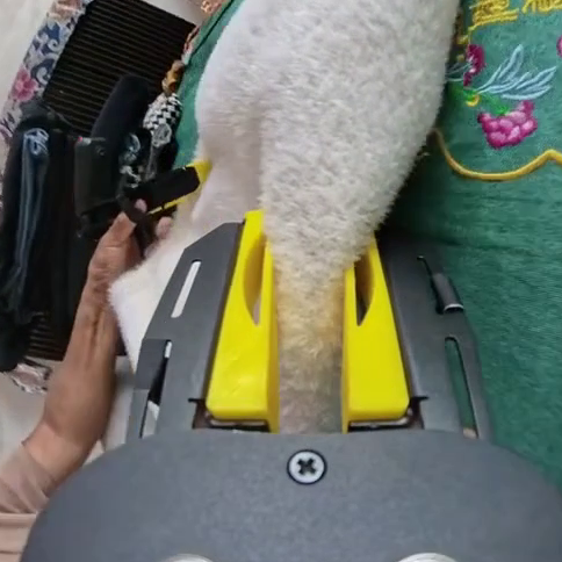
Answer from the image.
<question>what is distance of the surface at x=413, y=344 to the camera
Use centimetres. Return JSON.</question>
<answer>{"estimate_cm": 7.3}</answer>
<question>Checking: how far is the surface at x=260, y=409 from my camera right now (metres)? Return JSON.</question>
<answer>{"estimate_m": 0.067}</answer>
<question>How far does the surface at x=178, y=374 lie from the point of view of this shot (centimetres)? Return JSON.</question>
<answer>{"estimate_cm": 7.3}</answer>
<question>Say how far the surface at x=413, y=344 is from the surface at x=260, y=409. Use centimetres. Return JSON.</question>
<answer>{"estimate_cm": 3.8}</answer>
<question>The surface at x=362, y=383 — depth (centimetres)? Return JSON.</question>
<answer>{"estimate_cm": 6.9}</answer>
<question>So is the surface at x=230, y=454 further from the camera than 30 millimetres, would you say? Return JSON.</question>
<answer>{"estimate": true}</answer>
